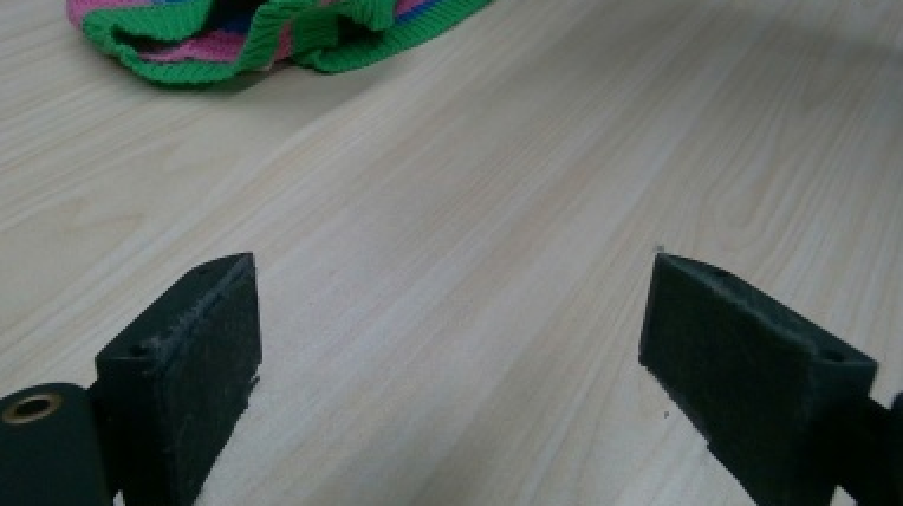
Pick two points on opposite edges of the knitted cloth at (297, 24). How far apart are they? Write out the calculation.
Actual size ≈ 17.5 cm
Edge pixels: (76, 24), (452, 24)
Size in pixels = 452 - 76 = 376 px
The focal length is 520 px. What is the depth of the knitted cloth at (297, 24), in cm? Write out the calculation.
Depth = focal length * actual size / size in pixels = 520 * 17.5 / 376 = 24.2 cm
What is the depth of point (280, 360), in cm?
15.4
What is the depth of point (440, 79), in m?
0.242
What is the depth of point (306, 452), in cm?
13.8
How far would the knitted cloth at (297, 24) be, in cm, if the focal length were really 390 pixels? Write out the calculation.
Depth = focal length * actual size / size in pixels = 390 * 17.5 / 376 = 18.2 cm
